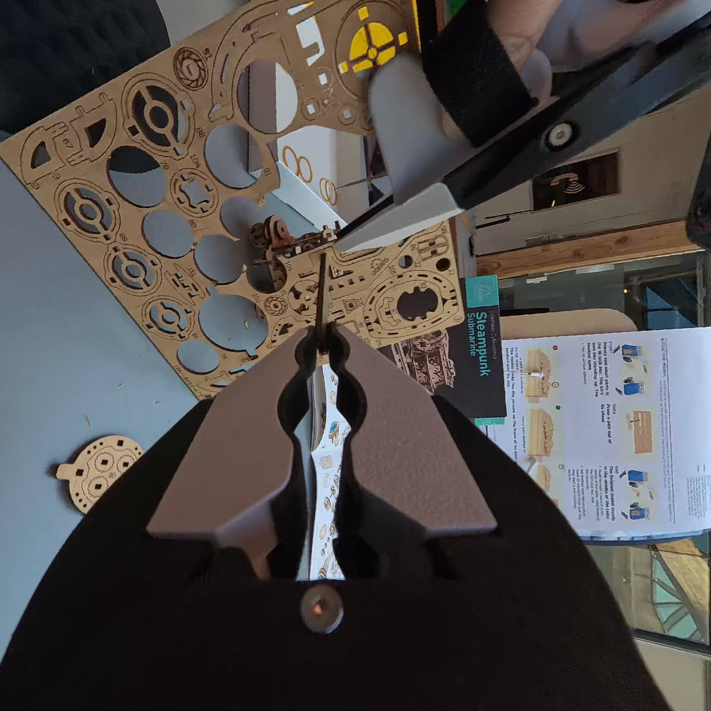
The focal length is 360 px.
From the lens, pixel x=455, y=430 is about 87mm away.
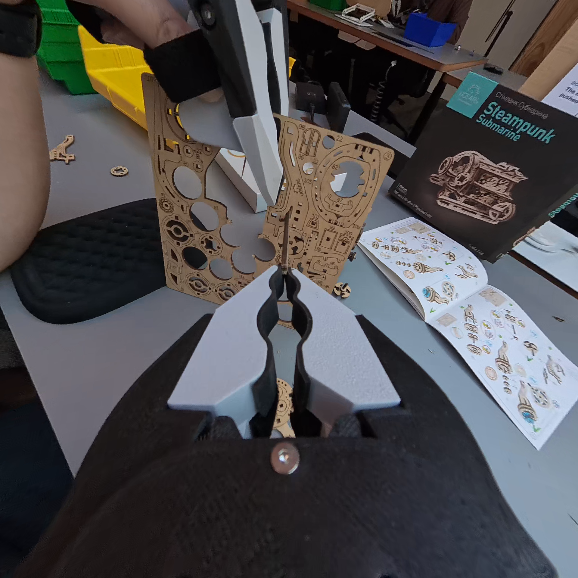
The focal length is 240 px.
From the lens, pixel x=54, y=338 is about 218mm away.
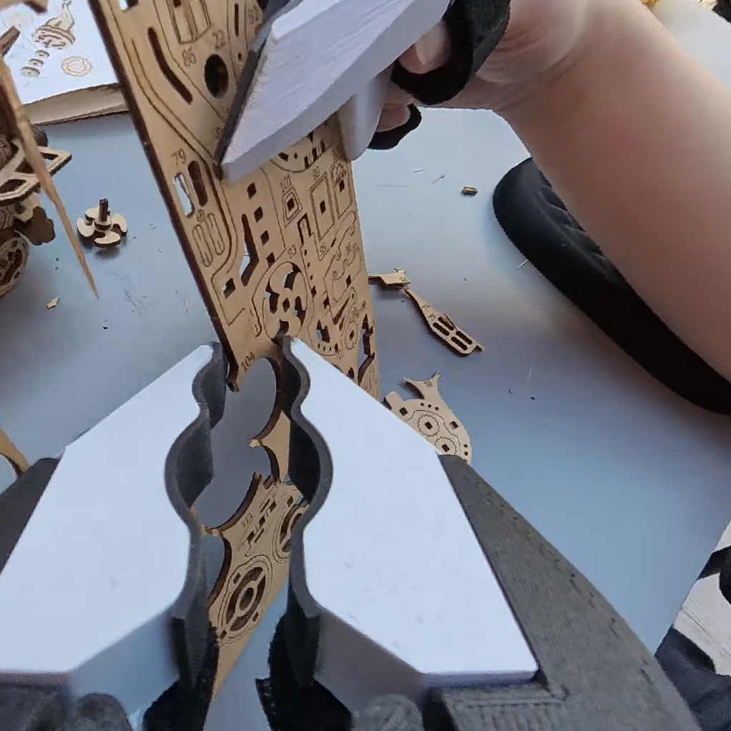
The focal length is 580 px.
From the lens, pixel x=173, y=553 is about 73mm away.
